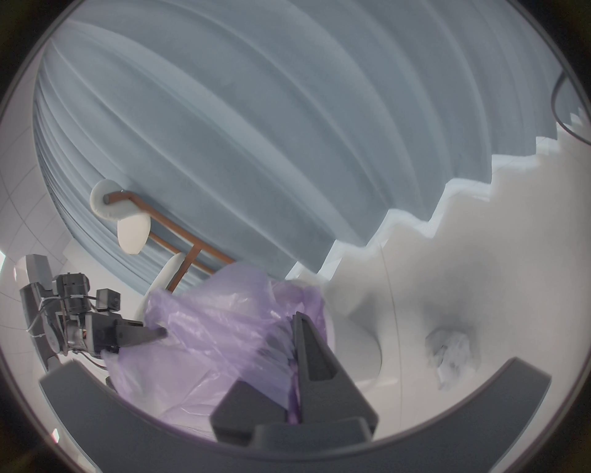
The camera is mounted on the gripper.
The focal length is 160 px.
**Which is the far one, the spot at (229, 188) or the spot at (383, 147)?
A: the spot at (229, 188)
B: the spot at (383, 147)**
A: the spot at (229, 188)

**Tell me the distance between the camera and the spot at (393, 236).
A: 24 cm
B: 42 cm
C: 75 cm**
B: 42 cm

**Quick one: depth of the spot at (338, 119)?
A: 18 cm
B: 29 cm**
B: 29 cm

**How far from the camera would you say the spot at (250, 106) is?
A: 16 cm
B: 24 cm**
B: 24 cm

**From where this photo was taken, how far away is the spot at (408, 232)?
A: 39 cm
B: 4 cm
C: 8 cm
D: 18 cm**
A: 39 cm

